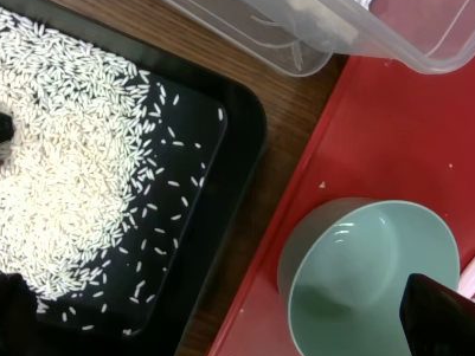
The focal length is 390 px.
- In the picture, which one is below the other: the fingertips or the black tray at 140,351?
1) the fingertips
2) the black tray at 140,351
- 2) the black tray at 140,351
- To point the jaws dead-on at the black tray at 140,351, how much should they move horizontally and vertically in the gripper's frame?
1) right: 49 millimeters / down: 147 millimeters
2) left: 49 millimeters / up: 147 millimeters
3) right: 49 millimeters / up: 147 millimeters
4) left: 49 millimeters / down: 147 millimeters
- 4) left: 49 millimeters / down: 147 millimeters
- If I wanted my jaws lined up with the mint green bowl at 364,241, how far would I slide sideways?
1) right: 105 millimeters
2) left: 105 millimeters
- 1) right: 105 millimeters
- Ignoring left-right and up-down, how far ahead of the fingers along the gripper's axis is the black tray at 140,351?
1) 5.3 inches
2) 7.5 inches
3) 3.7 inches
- 3) 3.7 inches
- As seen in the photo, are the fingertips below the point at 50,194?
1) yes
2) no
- 1) yes
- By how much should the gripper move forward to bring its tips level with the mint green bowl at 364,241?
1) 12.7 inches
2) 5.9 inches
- 2) 5.9 inches
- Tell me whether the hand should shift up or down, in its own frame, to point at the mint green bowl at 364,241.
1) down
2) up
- 1) down
